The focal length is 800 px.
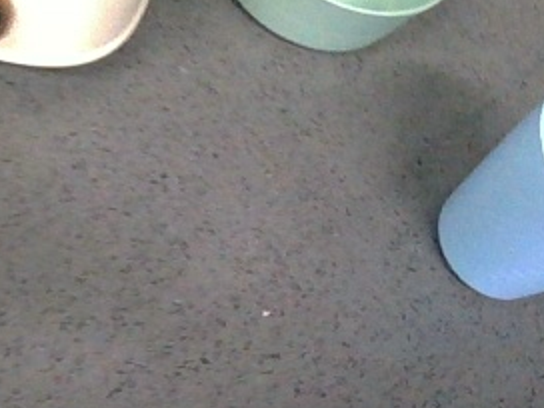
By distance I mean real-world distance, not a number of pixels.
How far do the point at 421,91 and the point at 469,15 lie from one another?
7.2cm

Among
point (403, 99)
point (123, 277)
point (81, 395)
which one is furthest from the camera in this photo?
point (403, 99)

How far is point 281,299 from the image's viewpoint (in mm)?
326

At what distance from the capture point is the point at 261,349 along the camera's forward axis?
31.2cm

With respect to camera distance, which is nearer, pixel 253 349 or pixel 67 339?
pixel 67 339

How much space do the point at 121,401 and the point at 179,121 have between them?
126mm

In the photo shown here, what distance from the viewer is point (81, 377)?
0.277m

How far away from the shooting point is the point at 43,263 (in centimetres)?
29.0

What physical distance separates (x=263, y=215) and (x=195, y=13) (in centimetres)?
10.5

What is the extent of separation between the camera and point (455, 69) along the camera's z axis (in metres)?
0.435

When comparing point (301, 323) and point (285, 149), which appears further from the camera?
point (285, 149)

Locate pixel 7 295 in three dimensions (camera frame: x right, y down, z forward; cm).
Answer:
(-9.6, 3.3, 27.9)

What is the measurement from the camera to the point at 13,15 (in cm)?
27.7

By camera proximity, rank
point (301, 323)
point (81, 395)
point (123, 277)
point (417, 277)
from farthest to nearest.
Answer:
point (417, 277) > point (301, 323) > point (123, 277) > point (81, 395)

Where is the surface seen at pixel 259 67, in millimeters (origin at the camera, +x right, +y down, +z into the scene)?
(-7, -63, 379)

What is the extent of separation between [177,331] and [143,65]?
12.2 cm

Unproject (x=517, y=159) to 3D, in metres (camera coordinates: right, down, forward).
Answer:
(0.093, -0.017, 0.319)

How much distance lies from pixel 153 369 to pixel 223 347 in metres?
0.030

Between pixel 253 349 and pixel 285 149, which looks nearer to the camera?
pixel 253 349

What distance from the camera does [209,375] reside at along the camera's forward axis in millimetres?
297

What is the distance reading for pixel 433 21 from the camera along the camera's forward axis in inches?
17.49

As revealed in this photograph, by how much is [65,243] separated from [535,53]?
0.299m

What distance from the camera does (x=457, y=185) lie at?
397 millimetres
